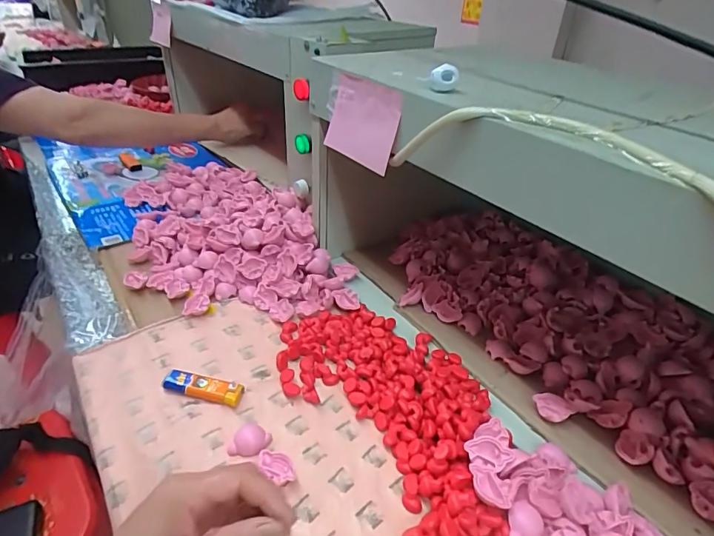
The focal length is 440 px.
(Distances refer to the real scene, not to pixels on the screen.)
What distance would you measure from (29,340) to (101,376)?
2.806ft

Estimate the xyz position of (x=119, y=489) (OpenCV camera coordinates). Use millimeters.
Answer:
(-199, 186, 371)

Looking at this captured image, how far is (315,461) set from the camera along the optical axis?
39.3 cm

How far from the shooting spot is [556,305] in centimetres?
53.4

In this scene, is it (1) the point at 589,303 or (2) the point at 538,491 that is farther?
(1) the point at 589,303

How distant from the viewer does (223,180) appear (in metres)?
0.86

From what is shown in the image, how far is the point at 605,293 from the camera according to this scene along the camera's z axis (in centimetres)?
55.6

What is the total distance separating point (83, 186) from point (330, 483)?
0.80 metres

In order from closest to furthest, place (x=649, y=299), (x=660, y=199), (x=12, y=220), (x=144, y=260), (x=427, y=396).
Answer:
(x=660, y=199), (x=427, y=396), (x=649, y=299), (x=144, y=260), (x=12, y=220)

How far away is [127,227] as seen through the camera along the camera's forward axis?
71.7cm

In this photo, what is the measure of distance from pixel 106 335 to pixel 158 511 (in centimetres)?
31.3

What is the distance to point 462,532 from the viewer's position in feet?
1.07

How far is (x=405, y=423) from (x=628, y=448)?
0.20 metres

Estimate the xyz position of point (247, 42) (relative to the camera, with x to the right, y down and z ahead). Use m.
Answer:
(-0.194, -0.400, 0.787)

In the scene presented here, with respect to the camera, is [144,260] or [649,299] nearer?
[649,299]

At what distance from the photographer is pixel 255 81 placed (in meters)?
0.89

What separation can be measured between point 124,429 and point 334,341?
0.22 m

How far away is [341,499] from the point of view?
0.37 m

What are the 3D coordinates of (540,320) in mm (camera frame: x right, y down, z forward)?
(216, 62, 521)

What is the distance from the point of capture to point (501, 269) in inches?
23.81

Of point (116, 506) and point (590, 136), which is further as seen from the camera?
point (116, 506)

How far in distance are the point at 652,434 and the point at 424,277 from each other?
0.29 metres

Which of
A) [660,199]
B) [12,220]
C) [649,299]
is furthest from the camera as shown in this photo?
[12,220]
